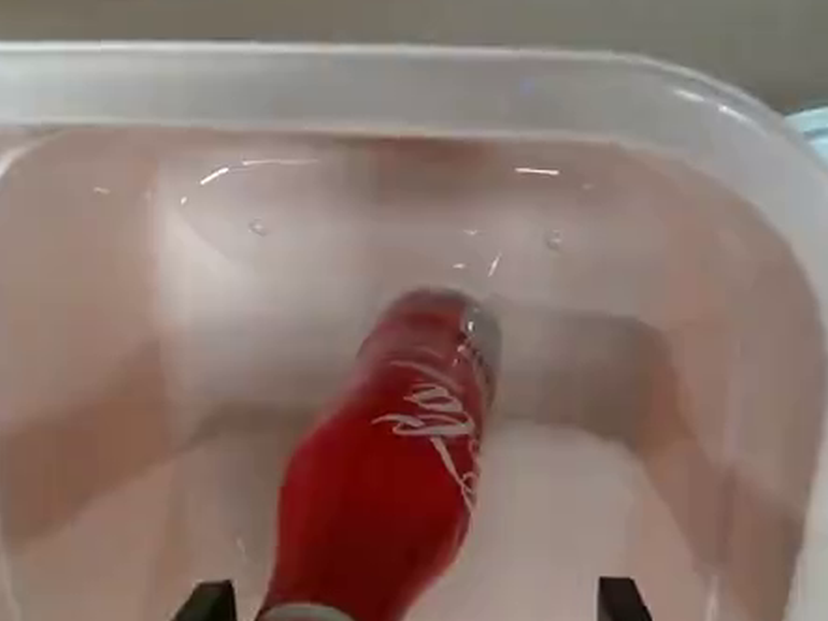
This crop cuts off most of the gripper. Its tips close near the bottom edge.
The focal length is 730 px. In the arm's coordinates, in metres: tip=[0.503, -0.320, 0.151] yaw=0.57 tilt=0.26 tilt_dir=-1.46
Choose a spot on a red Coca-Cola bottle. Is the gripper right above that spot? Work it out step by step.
Red Coca-Cola bottle: pixel (378, 491)
Where the gripper would land: (422, 593)
Gap right in the image: about -0.012 m
Gap up in the image: about 0.015 m
Image right, in the arm's axes = (cos(yaw), sin(yaw)) = (cos(0.57), sin(0.57)) = (0.842, 0.540)
Image up, in the arm's axes = (-sin(yaw), cos(yaw)) = (-0.540, 0.842)
Move = gap right * image right + gap up * image up = -0.012 * (0.842, 0.540) + 0.015 * (-0.540, 0.842) = (-0.018, 0.006) m
Target = tip + move = (0.503, -0.320) + (-0.018, 0.006) = (0.485, -0.314) m
Distance to move = sqrt((-0.018)^2 + 0.006^2) = 0.019 m
Lined up (within 0.02 m)? 0.019 < 0.02, so yes
